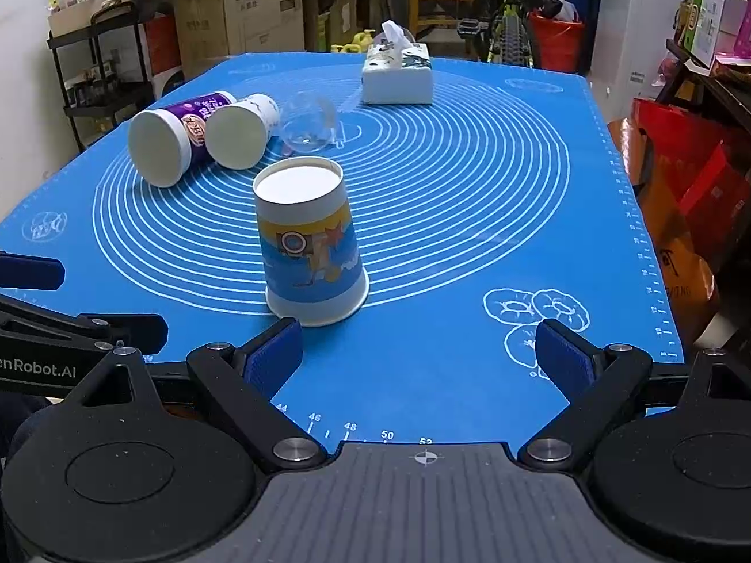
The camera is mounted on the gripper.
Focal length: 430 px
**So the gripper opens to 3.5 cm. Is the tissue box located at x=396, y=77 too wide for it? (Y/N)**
Y

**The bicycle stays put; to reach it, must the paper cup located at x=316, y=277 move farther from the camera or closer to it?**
farther

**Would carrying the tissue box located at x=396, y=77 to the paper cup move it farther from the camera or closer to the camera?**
closer

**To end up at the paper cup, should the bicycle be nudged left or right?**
left

